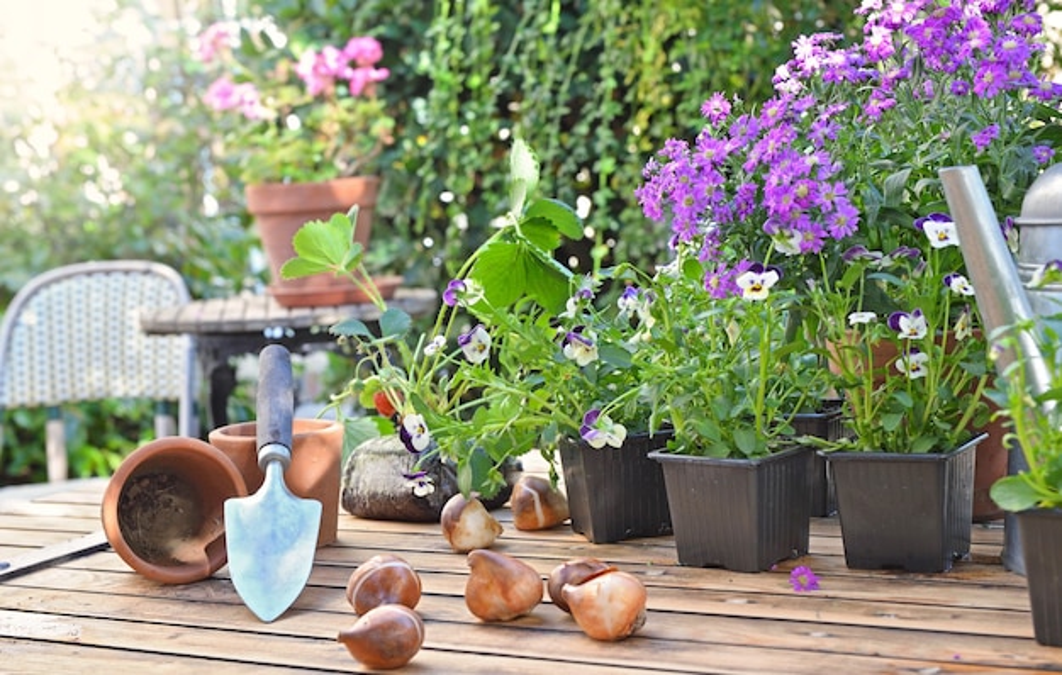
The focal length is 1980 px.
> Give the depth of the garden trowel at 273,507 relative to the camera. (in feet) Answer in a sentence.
That's 4.3 ft.
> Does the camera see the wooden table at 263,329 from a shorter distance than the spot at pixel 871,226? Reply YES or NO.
NO.
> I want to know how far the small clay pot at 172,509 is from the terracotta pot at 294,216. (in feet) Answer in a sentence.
That's roughly 4.0 ft.
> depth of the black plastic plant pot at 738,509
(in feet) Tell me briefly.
4.2 ft, roughly.
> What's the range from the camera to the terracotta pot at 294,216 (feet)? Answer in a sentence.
The camera is 8.4 ft from the terracotta pot at 294,216.
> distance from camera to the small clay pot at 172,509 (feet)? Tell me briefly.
About 4.5 ft.
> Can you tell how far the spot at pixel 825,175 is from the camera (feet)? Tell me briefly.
4.1 ft.
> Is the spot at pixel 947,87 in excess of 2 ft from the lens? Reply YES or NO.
YES.
